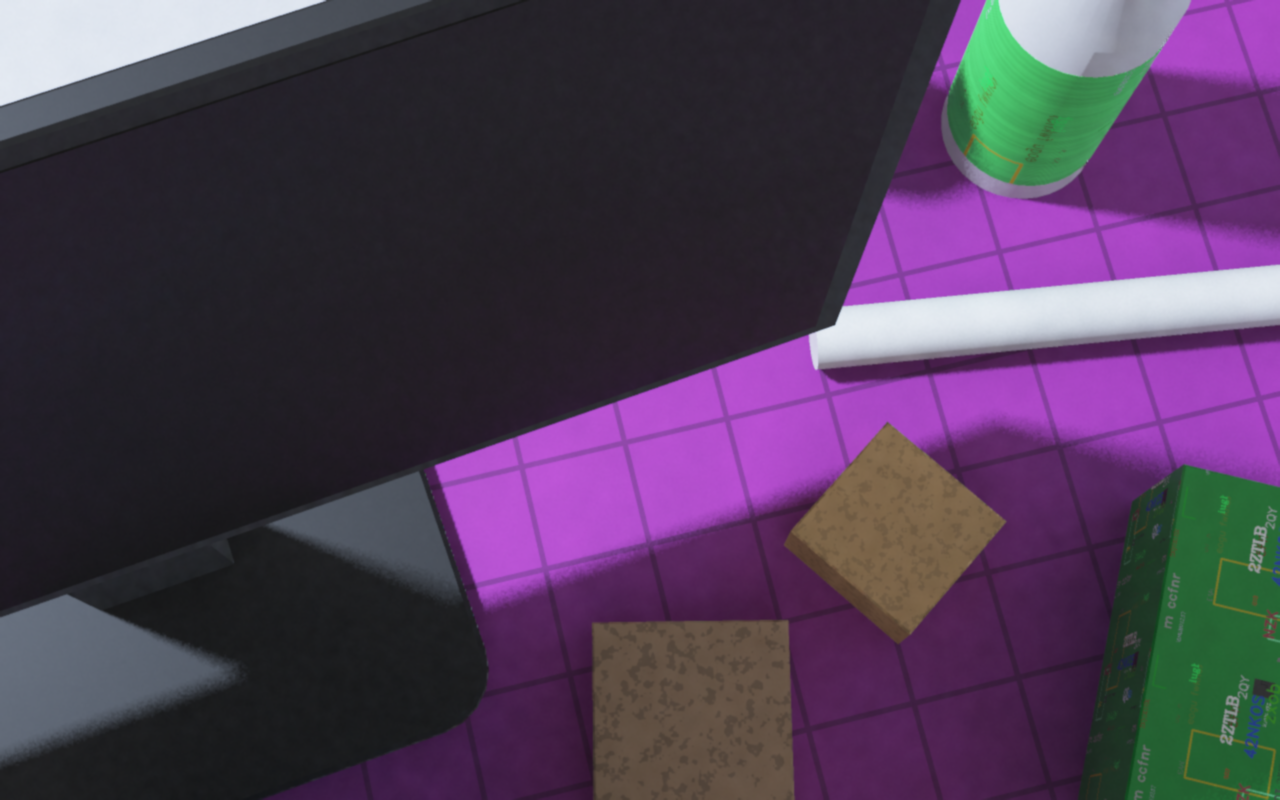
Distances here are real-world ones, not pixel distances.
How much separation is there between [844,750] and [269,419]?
299 millimetres

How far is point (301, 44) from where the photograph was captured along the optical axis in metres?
0.326

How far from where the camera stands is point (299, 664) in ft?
2.344

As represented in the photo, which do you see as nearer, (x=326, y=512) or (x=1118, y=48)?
(x=1118, y=48)

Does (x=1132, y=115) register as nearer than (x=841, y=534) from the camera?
No

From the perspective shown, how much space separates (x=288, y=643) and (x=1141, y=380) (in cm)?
36.3

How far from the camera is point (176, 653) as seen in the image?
0.715m

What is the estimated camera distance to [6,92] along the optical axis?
1.663 meters

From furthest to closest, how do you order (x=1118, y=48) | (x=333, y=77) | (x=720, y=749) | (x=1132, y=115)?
1. (x=1132, y=115)
2. (x=720, y=749)
3. (x=1118, y=48)
4. (x=333, y=77)

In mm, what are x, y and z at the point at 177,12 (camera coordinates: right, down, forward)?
(-427, -358, 1684)

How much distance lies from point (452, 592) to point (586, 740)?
0.079 meters

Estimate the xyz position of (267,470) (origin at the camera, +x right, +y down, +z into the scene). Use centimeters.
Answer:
(-11.8, 2.2, 57.6)

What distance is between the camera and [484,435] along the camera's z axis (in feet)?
2.069

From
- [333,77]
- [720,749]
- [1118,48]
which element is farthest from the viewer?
[720,749]

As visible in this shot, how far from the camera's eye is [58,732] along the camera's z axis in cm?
70.7

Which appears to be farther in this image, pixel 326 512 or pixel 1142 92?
pixel 1142 92

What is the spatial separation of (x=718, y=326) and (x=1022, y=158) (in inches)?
7.75

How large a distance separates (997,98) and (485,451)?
247 mm

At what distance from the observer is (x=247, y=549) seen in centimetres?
72.6

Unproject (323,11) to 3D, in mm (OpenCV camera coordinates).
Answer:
(-57, -70, 327)

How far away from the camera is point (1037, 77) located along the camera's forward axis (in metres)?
0.668

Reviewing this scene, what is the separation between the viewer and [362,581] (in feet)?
2.371

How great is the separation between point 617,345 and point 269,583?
0.217 m
